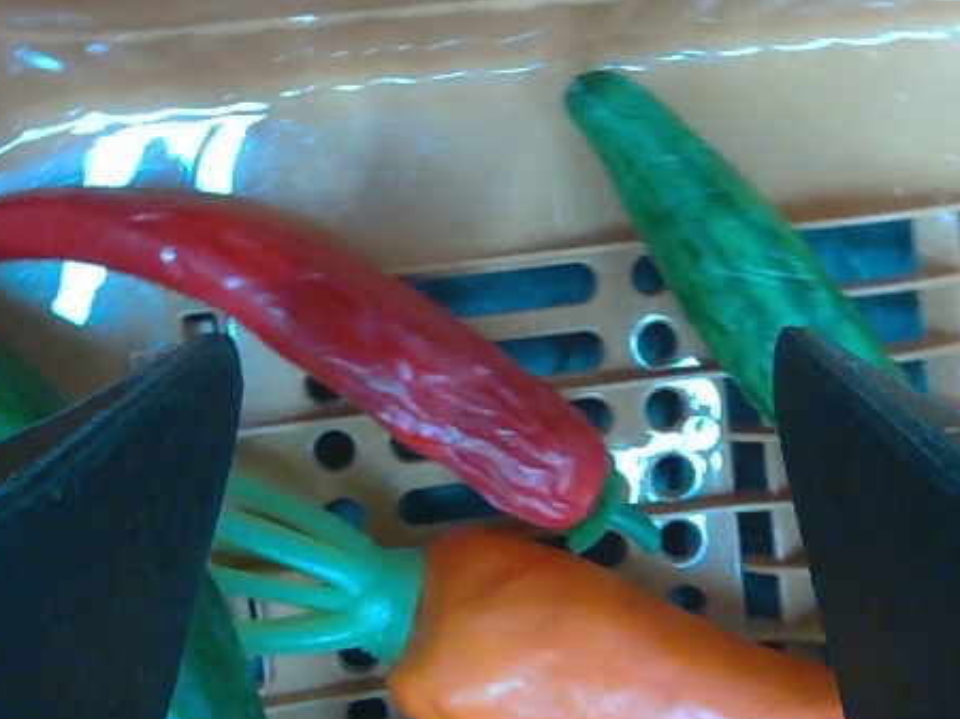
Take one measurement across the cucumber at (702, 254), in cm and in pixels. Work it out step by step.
Physical size ≈ 2.6 cm
Opposite edges: (666, 283), (769, 203)
Size in the image = √((769 − 666)² + (283 − 203)²) = 130 px
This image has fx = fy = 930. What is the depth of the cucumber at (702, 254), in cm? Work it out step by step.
Distance = focal length × physical size / size in the image = 930 × 2.6 / 130 = 18.6 cm
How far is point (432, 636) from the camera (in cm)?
17.6
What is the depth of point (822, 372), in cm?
12.6
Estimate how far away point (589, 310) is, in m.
0.213
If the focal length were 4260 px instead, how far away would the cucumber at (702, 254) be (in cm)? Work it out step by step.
Distance = focal length × physical size / size in the image = 4260 × 2.6 / 130 = 85.2 cm
